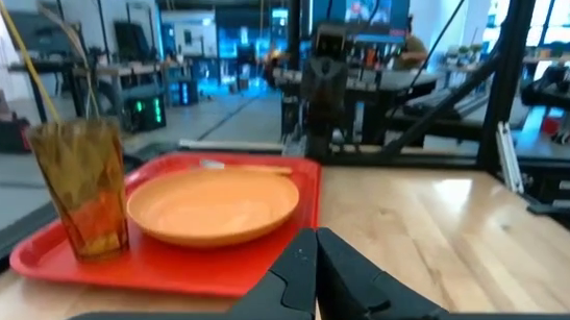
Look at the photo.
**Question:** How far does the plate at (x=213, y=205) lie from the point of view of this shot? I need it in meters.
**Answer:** 0.53m from the camera.

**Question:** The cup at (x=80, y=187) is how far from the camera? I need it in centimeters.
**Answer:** I'd say 36cm.

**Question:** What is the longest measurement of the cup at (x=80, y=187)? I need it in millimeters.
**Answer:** Probably 160mm.

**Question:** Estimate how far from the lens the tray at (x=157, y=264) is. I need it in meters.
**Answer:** Its depth is about 0.40m.

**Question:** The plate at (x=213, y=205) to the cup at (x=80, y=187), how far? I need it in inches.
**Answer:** Roughly 8in in a straight line.

